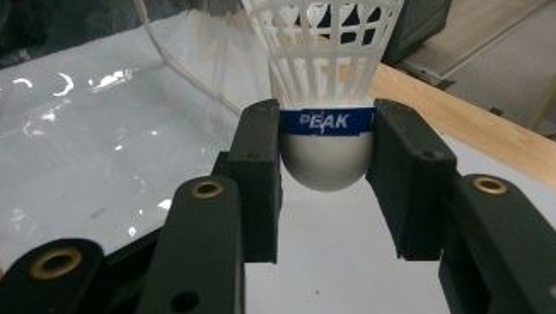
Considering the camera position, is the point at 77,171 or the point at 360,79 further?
the point at 77,171

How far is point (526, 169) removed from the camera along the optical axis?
1.122ft

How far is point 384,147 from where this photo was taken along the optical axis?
0.309 feet

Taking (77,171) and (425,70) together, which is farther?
(425,70)

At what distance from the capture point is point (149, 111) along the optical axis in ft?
1.233

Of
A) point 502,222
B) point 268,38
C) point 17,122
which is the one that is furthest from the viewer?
point 17,122

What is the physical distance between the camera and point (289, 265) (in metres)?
0.254

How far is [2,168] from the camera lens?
327mm

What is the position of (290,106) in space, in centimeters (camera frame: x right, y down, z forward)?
(0.4, -1.4, 10.2)

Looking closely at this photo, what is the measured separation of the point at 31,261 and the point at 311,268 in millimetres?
209

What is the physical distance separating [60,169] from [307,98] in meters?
0.292

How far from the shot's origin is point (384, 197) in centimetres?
9.5

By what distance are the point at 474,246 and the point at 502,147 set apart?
359mm

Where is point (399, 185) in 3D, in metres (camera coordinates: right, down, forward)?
(0.028, 0.006, 0.084)

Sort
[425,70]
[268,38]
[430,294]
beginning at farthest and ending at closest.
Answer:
[425,70]
[430,294]
[268,38]

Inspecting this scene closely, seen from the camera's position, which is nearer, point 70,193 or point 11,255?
point 11,255

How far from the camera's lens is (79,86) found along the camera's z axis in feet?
1.303

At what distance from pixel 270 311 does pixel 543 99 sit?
1.506 metres

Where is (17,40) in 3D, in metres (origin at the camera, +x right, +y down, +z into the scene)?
(-0.250, -0.113, 0.365)

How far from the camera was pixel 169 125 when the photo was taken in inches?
14.15

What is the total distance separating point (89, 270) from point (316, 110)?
63 millimetres

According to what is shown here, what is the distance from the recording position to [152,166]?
0.322 metres

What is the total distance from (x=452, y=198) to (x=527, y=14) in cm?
282.8
